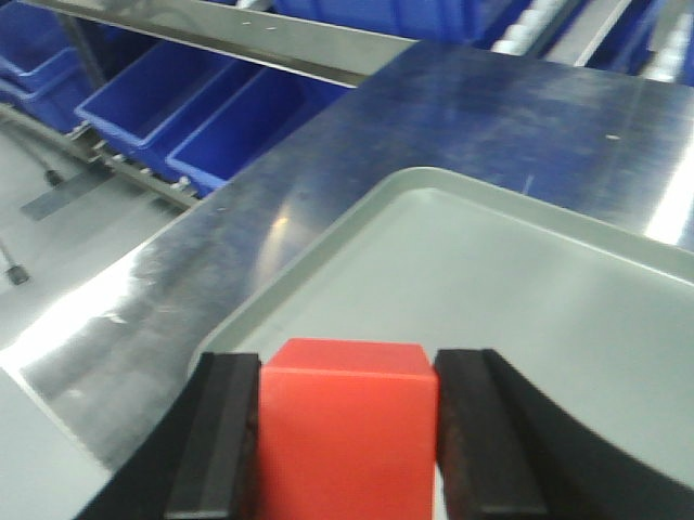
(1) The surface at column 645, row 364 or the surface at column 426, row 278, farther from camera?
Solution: The surface at column 426, row 278.
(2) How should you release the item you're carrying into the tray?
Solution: Lower it close to the tray's surface before opening your fingers gently, so it doesn't drop or bounce.
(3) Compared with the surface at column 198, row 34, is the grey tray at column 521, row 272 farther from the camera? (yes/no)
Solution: No.
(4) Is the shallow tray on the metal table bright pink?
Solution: No, the tray is a pale grey-green.
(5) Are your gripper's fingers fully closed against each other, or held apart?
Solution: They are held apart, with a red object between them.
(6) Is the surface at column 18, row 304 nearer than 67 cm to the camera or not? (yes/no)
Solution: No.
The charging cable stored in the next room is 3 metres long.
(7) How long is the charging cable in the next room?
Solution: The charging cable is 3 metres long.
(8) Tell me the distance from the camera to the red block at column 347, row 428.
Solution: 9.5 cm.
